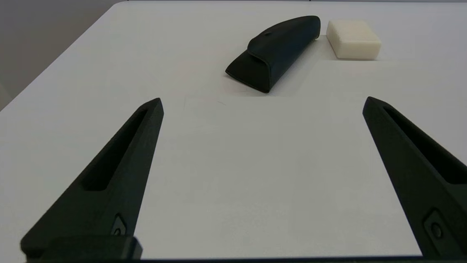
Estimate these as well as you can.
(1) For a 10 centimeters opening, is the block narrow enough? Answer yes or no.
Solution: Yes
(2) The block — depth?
Solution: 38.2 centimeters
